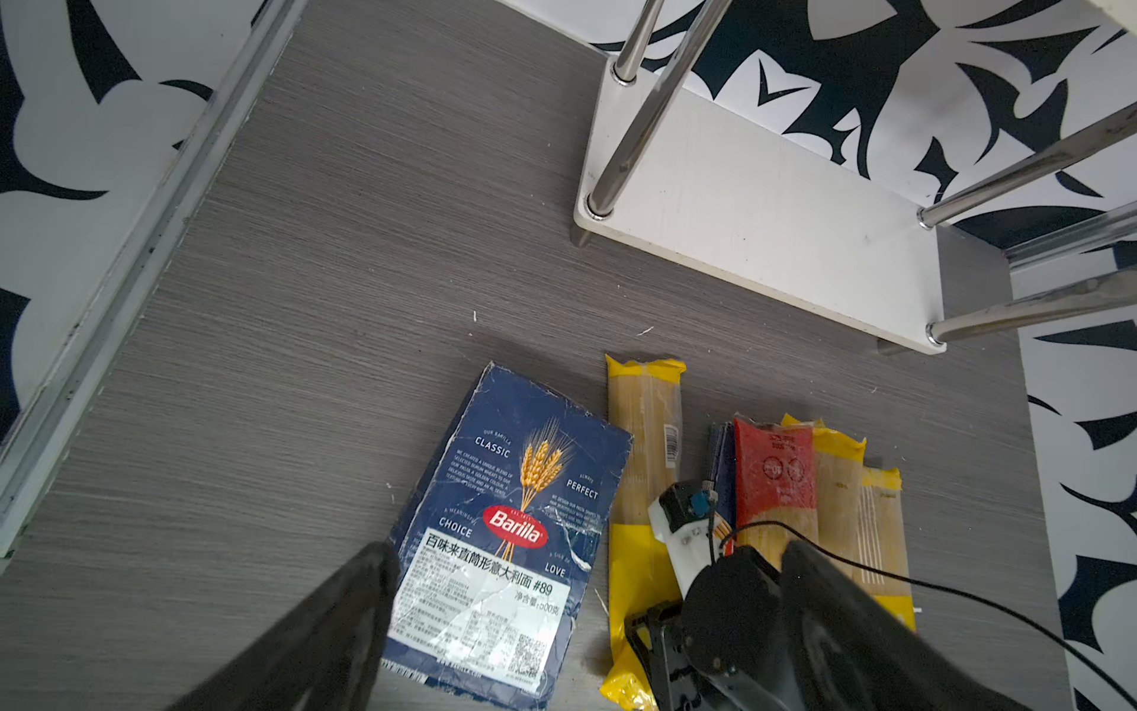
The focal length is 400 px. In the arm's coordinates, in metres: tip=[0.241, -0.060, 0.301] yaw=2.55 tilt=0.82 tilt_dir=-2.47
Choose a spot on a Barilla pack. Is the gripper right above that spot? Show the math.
Barilla pack: at (495, 537)
Going straight down, the gripper lands at: (488, 503)
Error right in the picture ≈ 0.005 m
Error up in the picture ≈ -0.021 m
Picture right, in the arm's axes = (cos(yaw), sin(yaw)) = (cos(2.55), sin(2.55)) = (-0.830, 0.558)
Picture up, in the arm's axes = (-sin(yaw), cos(yaw)) = (-0.558, -0.830)
Move = error right * picture right + error up * picture up = 0.005 * (-0.830, 0.558) + (-0.021) * (-0.558, -0.830) = (0.008, 0.020) m
New position = tip + move = (0.241, -0.060) + (0.008, 0.020) = (0.249, -0.040) m
Length of the move = sqrt(0.008^2 + 0.020^2) = 0.022 m
Lined up (within 0.02 m)? 0.022 >= 0.02, so no
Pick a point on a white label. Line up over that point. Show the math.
White label: at (479, 611)
Going straight down, the gripper lands at: (488, 503)
Error right in the picture ≈ -0.002 m
Error up in the picture ≈ -0.063 m
Picture right, in the arm's axes = (cos(yaw), sin(yaw)) = (cos(2.55), sin(2.55)) = (-0.830, 0.558)
Picture up, in the arm's axes = (-sin(yaw), cos(yaw)) = (-0.558, -0.830)
Move = error right * picture right + error up * picture up = -0.002 * (-0.830, 0.558) + (-0.063) * (-0.558, -0.830) = (0.037, 0.051) m
New position = tip + move = (0.241, -0.060) + (0.037, 0.051) = (0.278, -0.009) m
Length of the move = sqrt(0.037^2 + 0.051^2) = 0.063 m
Lined up already (within 0.02 m)? 0.063 >= 0.02, so no
